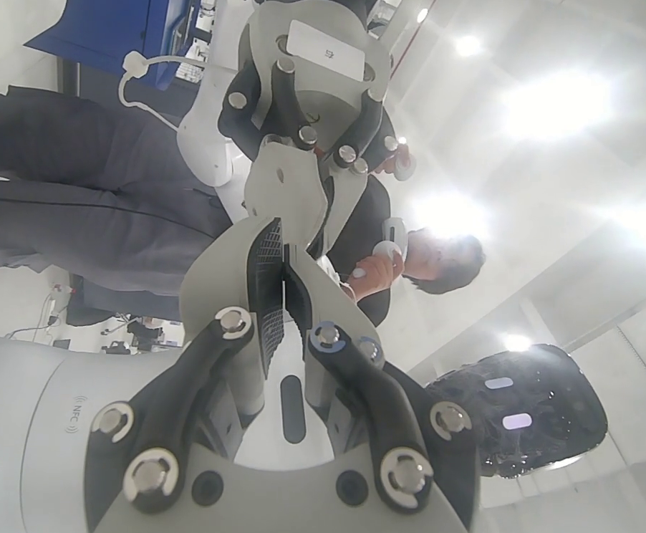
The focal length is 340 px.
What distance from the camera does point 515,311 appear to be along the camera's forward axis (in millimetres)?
5540

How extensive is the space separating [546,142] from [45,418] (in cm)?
650.7

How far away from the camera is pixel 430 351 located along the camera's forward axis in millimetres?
6457

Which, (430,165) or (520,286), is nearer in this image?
(520,286)

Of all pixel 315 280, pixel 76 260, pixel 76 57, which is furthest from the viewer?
pixel 76 260

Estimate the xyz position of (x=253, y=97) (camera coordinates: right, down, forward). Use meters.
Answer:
(-0.030, -0.073, 0.142)

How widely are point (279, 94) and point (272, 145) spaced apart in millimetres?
23

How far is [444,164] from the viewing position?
22.057 ft

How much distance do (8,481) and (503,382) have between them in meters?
0.591

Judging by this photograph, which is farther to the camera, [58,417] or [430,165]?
[430,165]

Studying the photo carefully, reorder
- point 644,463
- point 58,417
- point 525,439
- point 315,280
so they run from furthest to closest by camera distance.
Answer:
point 644,463, point 525,439, point 58,417, point 315,280

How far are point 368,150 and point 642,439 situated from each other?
5833mm

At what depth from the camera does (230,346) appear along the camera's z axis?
84mm

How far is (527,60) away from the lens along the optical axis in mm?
5586

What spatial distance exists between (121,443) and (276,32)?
0.537 ft

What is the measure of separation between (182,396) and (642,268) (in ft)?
18.720

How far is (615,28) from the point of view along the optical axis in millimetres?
4552

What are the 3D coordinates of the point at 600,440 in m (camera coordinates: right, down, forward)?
(0.343, 0.215, 0.442)

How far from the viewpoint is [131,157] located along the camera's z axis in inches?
26.53

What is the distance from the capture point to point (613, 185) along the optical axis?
4560 millimetres

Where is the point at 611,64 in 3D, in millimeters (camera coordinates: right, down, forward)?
(3940, -2723, 4599)

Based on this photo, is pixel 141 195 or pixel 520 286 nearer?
pixel 141 195

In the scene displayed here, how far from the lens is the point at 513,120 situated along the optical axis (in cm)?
573.1
